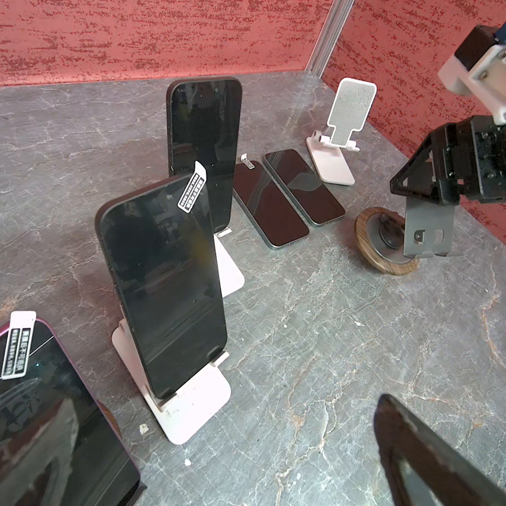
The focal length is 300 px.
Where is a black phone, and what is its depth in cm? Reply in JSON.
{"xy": [295, 176], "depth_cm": 48.3}
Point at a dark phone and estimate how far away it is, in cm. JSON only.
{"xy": [203, 102], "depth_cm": 24.6}
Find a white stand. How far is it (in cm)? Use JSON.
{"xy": [182, 413], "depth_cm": 25.5}
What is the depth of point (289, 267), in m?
0.38
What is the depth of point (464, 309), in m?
0.41
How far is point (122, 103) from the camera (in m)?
0.50
